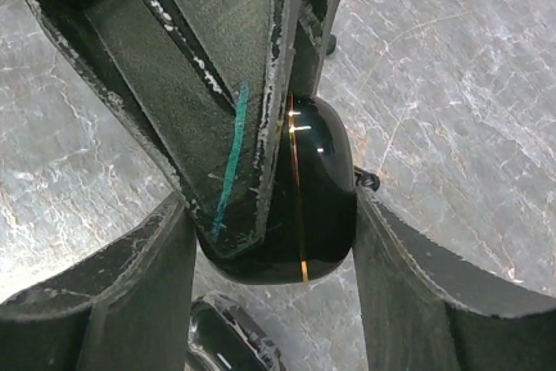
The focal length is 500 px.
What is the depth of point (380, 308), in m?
0.101
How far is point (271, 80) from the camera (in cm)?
11.5
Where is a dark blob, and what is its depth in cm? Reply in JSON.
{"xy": [307, 239], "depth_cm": 13.1}
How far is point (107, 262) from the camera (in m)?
0.091
